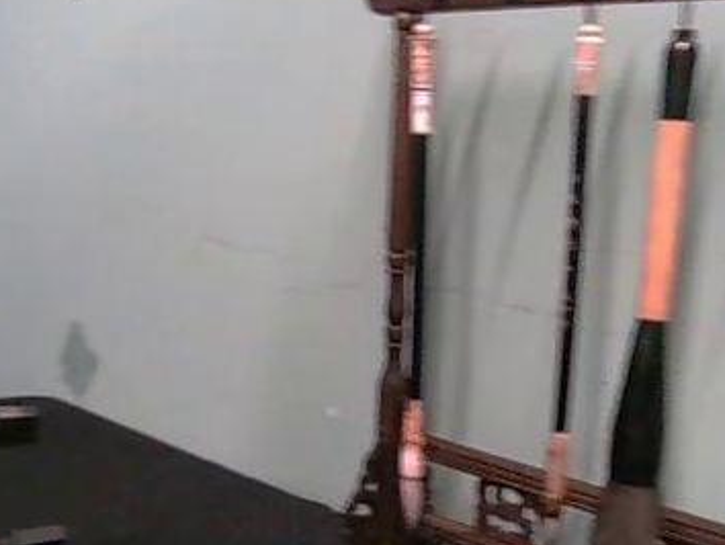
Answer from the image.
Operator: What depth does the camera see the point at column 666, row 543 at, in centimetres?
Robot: That's 34.9 cm.
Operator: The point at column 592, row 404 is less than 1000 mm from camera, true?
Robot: yes
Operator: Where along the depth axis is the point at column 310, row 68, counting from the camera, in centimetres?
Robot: Depth: 54.6 cm.
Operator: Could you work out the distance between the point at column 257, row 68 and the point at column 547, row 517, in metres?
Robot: Just about 0.366 m.
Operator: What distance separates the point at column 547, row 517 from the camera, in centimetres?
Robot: The point at column 547, row 517 sits about 37.5 cm away.
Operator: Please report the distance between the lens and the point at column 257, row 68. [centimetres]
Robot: The point at column 257, row 68 sits about 58.0 cm away.
